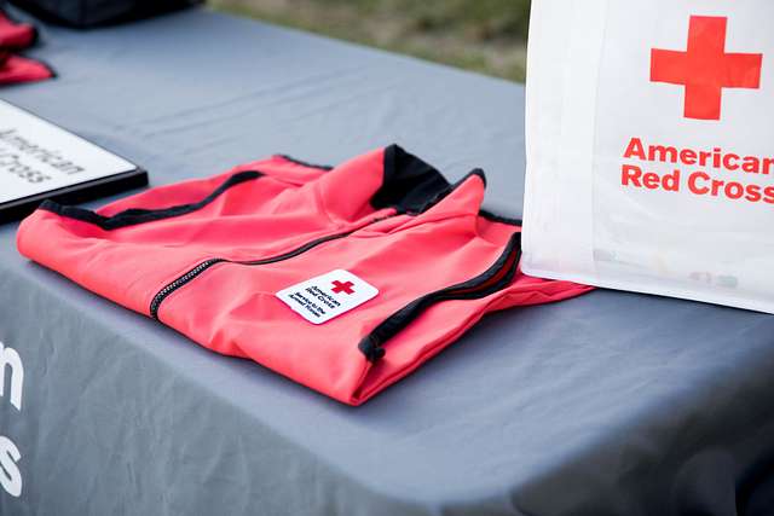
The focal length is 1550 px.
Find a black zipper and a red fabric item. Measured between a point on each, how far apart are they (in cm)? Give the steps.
Black zipper: at (261, 261), depth ≈ 145.9 cm
Red fabric item: at (294, 243), depth ≈ 150.3 cm
Offset across the image ≈ 3.3 cm
Depth offset = 150.3 - 145.9 = 4.4 cm
Straight-line distance = sqrt(offset across the image^2 + depth offset^2) = sqrt(3.3^2 + 4.4^2) = 5.5 cm
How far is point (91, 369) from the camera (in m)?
1.434
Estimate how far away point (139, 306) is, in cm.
139.7
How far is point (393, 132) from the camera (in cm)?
192.9
